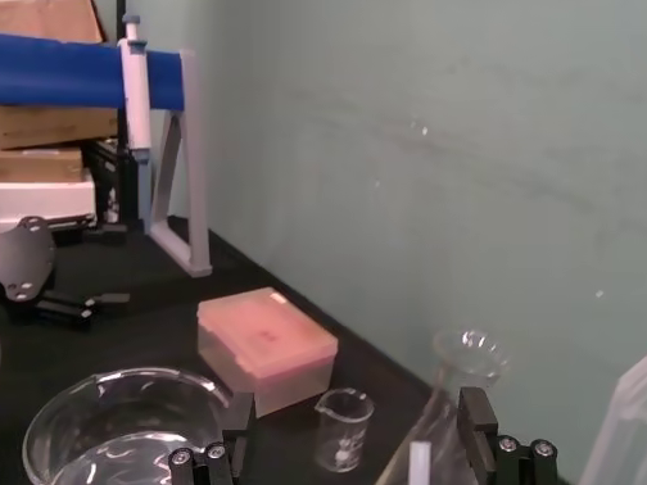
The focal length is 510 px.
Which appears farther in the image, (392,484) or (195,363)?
(195,363)

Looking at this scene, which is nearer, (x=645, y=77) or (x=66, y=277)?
(x=645, y=77)

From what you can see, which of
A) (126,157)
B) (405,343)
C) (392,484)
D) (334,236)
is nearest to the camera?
(392,484)

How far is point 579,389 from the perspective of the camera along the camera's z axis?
2.170 feet

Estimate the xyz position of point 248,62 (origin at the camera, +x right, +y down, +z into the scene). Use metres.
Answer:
(-0.175, -0.421, 1.168)

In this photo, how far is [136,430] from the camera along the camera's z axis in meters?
0.288

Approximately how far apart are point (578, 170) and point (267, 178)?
2.336ft

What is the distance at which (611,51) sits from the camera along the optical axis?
57.2 cm

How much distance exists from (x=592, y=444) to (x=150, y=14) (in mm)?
1612

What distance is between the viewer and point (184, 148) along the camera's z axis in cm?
63.8

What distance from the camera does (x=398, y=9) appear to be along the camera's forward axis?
2.639ft

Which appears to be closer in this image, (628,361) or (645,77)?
(645,77)

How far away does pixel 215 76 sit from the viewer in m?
1.304

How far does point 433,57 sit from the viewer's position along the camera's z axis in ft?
2.514

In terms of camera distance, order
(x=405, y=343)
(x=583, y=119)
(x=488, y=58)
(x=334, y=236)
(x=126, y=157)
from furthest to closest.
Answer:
1. (x=126, y=157)
2. (x=334, y=236)
3. (x=405, y=343)
4. (x=488, y=58)
5. (x=583, y=119)

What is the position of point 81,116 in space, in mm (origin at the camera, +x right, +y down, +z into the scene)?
(-817, -427, 1693)

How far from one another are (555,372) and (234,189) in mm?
886

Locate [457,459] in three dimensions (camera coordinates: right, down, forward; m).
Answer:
(0.077, 0.125, 0.290)

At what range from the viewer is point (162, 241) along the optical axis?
71.9 centimetres

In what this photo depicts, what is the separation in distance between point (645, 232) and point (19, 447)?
0.642 meters

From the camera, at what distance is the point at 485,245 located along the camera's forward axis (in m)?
0.740

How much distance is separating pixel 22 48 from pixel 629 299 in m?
0.724

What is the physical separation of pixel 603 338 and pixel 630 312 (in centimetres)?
4.9
